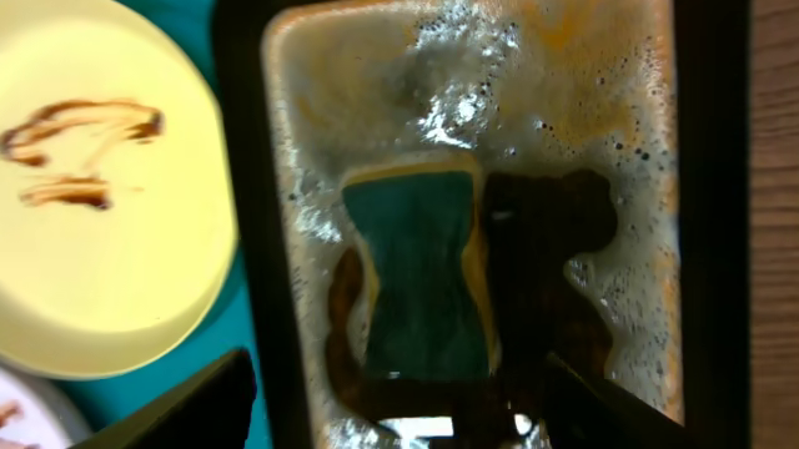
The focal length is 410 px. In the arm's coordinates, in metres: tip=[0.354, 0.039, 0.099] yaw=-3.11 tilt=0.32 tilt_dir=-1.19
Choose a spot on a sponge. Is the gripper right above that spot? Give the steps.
Sponge: pixel (418, 281)
Spot straight below the gripper: (416, 284)
Gap right in the picture ≈ 0.001 m
Gap up in the picture ≈ 0.001 m
Picture right, in the arm's axes = (cos(yaw), sin(yaw)) = (cos(-3.11), sin(-3.11)) = (-1.000, -0.032)
Picture up, in the arm's axes = (-sin(yaw), cos(yaw)) = (0.032, -1.000)
Move = gap right × picture right + gap up × picture up = 0.001 × (-1.000, -0.032) + 0.001 × (0.032, -1.000) = (-0.001, -0.001) m
Goal = tip + move = (0.354, 0.039) + (-0.001, -0.001) = (0.353, 0.038) m
Length of the move = √((-0.001)² + (-0.001)²) = 0.001 m
Lined up (within 0.02 m)? 0.001 < 0.02, so yes
